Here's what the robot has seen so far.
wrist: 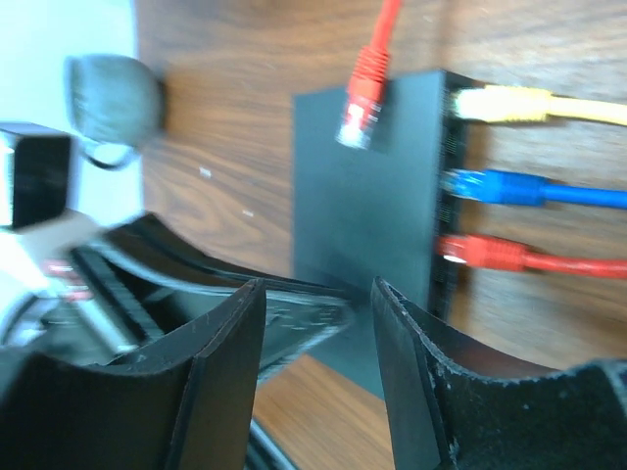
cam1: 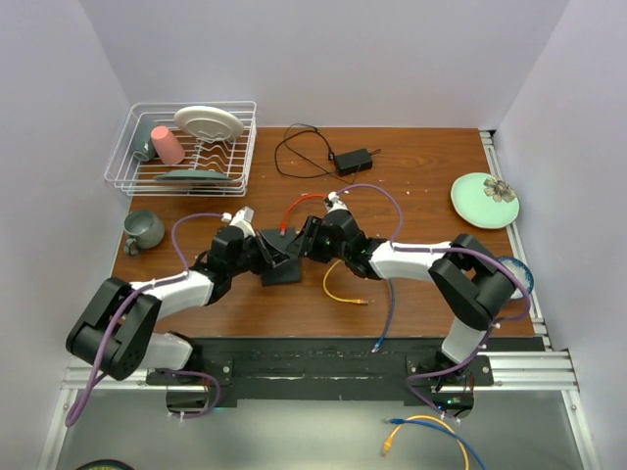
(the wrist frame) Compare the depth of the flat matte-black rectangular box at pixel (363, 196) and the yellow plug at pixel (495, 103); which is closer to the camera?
yellow plug
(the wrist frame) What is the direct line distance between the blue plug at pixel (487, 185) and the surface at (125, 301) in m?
0.160
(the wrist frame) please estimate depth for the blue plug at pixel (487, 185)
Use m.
0.152
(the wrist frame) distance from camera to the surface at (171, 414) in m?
0.058
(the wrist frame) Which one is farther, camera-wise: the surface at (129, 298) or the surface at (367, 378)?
surface at (367, 378)
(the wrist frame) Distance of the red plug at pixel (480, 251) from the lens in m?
0.158
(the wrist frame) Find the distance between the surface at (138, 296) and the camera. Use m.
0.172
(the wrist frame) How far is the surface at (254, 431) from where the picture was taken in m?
0.361
